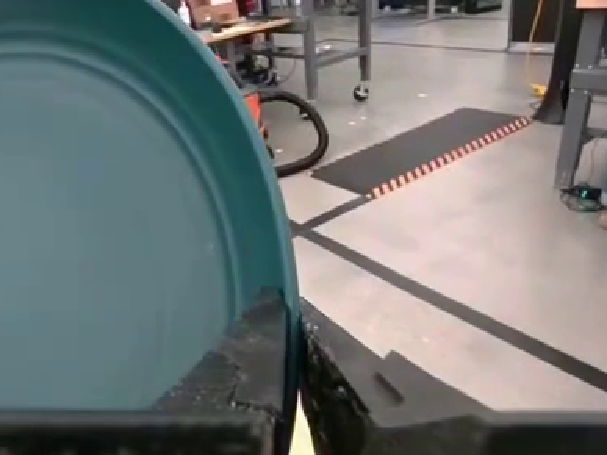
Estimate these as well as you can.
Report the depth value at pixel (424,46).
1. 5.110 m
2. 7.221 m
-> 1
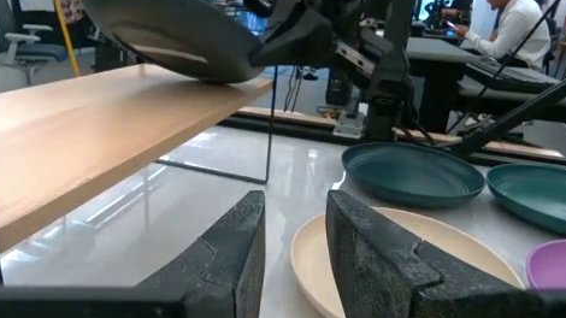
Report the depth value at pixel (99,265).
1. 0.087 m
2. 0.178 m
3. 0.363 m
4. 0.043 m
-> 3
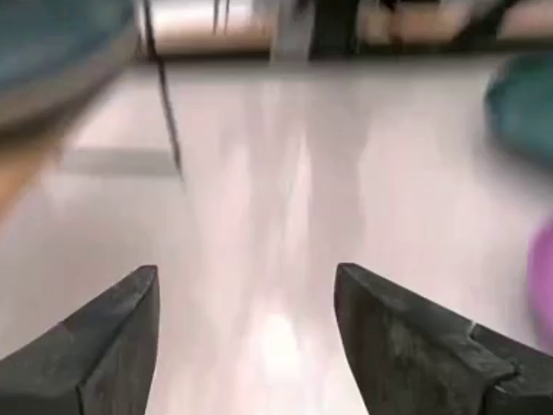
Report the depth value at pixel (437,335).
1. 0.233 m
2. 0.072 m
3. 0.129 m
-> 2
